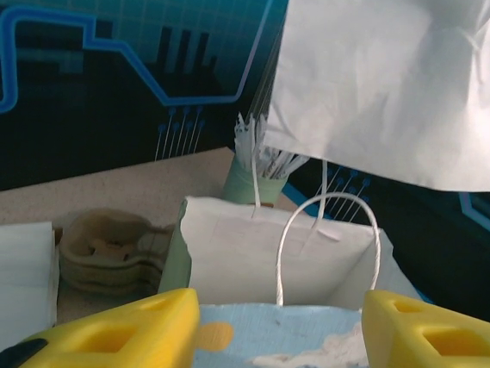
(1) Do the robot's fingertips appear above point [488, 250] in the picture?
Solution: No.
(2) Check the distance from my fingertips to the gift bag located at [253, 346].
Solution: 6.7 in in a straight line.
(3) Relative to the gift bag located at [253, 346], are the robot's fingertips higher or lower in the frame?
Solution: In the frame, the robot's fingertips appear higher than the gift bag located at [253, 346].
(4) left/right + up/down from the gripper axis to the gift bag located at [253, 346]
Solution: You'd move 0.7 in left and 5.6 in down.
